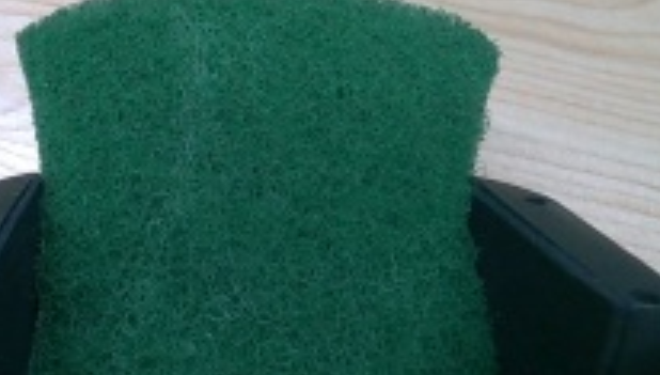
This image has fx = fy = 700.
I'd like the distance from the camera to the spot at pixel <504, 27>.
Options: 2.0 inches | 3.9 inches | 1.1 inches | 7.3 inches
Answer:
7.3 inches
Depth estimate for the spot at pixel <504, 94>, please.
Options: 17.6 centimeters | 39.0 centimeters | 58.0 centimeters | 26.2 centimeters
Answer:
17.6 centimeters
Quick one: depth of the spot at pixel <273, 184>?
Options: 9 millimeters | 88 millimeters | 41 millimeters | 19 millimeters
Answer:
88 millimeters
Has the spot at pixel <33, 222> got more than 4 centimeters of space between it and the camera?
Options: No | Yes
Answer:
Yes
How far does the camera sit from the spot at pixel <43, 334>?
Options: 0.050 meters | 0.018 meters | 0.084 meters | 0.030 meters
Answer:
0.084 meters
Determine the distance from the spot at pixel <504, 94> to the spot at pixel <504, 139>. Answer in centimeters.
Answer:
1.3 centimeters
